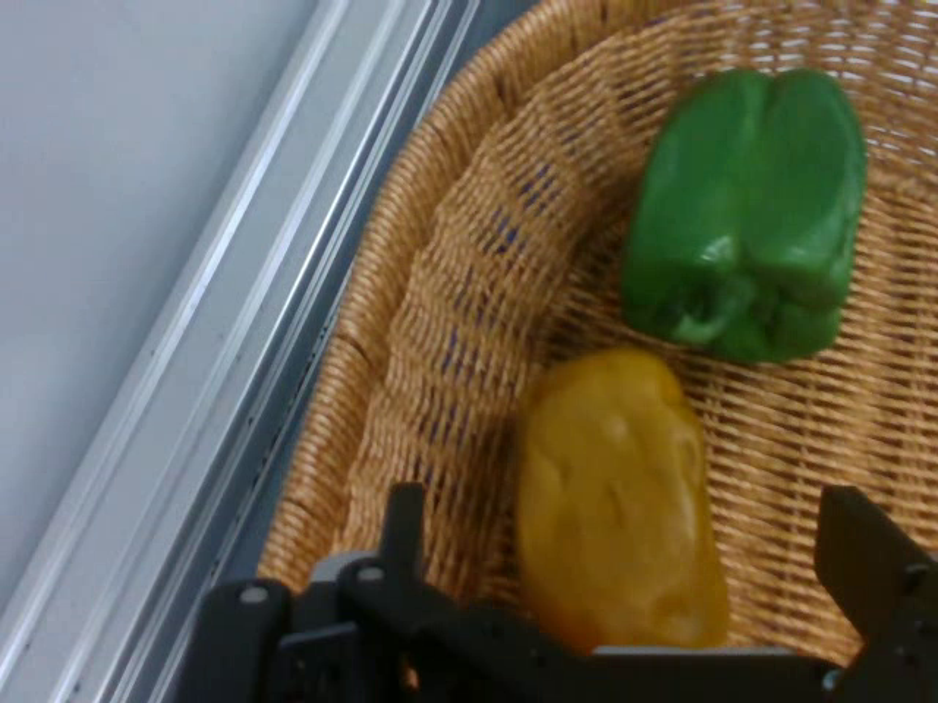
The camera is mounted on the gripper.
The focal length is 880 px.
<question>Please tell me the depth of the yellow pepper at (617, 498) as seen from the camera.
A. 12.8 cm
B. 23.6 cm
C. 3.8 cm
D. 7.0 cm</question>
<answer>B. 23.6 cm</answer>
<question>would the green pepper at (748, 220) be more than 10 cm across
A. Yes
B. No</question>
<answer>B. No</answer>
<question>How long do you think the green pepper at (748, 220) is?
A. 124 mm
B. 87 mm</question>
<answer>B. 87 mm</answer>
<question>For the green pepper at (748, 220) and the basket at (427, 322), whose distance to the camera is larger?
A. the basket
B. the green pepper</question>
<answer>A. the basket</answer>
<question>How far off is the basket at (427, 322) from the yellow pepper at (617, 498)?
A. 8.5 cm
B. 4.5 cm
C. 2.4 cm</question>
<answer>A. 8.5 cm</answer>
